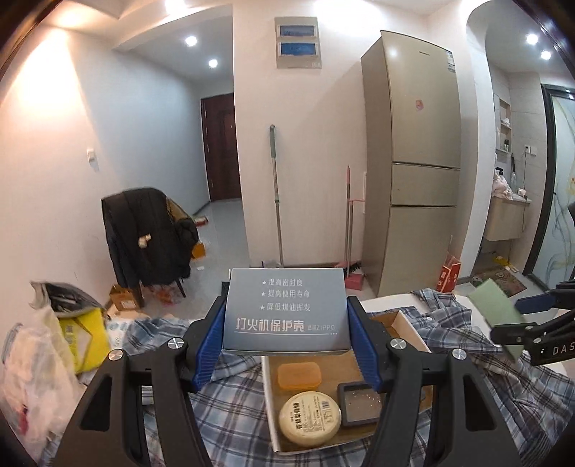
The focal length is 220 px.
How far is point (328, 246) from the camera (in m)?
1.786
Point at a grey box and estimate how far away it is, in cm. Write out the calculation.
Position in the image: (278, 311)
Edges: (225, 312), (347, 311)
Span in the image = √((347 − 225)² + (312 − 311)²) = 122 px
Actual span ≈ 6.2 cm
Depth = focal length × actual span / span in the image = 220 × 6.2 / 122 = 11.2 cm
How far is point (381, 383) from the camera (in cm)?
6.1
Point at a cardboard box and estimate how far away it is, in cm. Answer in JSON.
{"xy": [124, 300], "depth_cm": 135.8}
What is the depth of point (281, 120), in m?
1.400
